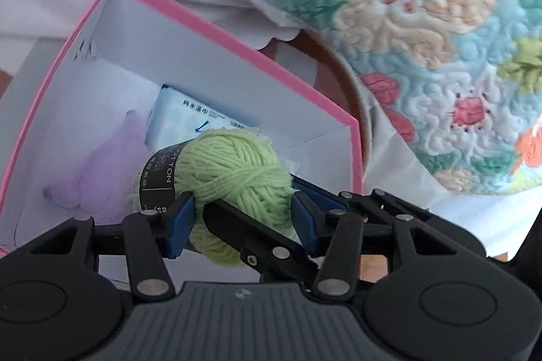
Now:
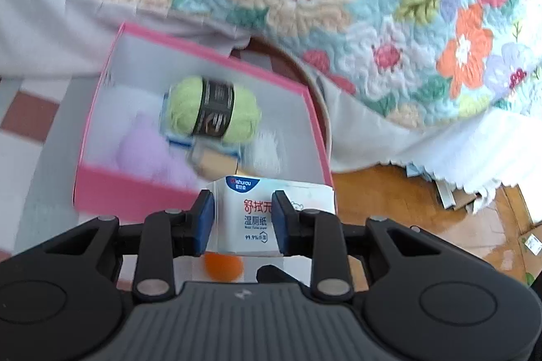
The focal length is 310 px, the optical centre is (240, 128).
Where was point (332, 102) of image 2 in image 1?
[380, 143]
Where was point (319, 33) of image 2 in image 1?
[401, 58]
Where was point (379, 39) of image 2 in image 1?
[469, 89]
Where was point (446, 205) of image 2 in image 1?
hidden
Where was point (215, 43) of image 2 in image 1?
[249, 24]
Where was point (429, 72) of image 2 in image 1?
[505, 145]
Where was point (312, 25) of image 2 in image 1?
[396, 45]
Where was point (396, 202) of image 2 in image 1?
hidden
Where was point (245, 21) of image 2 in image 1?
[302, 9]
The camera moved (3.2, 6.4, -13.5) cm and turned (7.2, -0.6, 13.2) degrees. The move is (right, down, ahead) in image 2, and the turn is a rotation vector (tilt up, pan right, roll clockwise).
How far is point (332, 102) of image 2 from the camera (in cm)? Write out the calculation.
Same point in image 1: (380, 143)
Lens distortion: too large to triangulate
Estimated depth ~ 48.7 cm
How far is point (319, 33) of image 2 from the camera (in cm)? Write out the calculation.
Same point in image 1: (401, 58)
Lens distortion: too large to triangulate
Estimated depth ~ 40.2 cm
